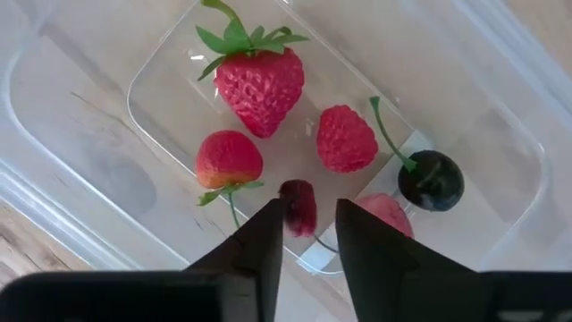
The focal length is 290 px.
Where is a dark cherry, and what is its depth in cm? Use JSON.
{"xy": [431, 180], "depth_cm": 11.8}
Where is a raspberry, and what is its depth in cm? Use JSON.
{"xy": [346, 138], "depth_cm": 11.2}
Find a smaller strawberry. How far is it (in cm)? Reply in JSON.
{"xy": [230, 159], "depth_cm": 11.0}
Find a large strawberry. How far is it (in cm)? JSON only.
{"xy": [260, 81], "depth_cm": 9.8}
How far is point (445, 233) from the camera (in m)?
0.141
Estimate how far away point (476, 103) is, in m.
0.134
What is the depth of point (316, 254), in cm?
13.9
